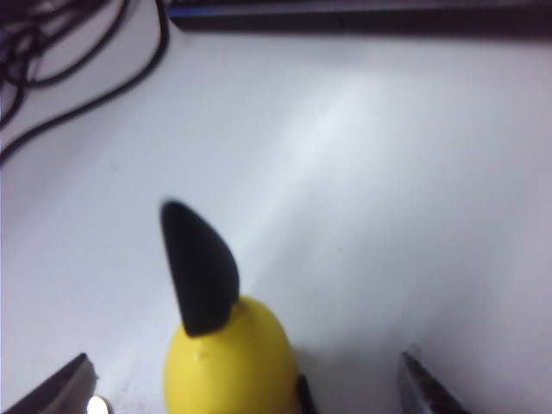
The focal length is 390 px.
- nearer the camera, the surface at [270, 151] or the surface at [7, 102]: The surface at [270, 151].
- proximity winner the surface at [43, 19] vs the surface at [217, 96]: The surface at [217, 96].
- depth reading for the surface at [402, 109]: 0.148 m.
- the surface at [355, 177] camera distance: 0.142 m.
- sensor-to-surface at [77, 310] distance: 0.160 m.
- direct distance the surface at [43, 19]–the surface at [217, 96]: 0.192 m.
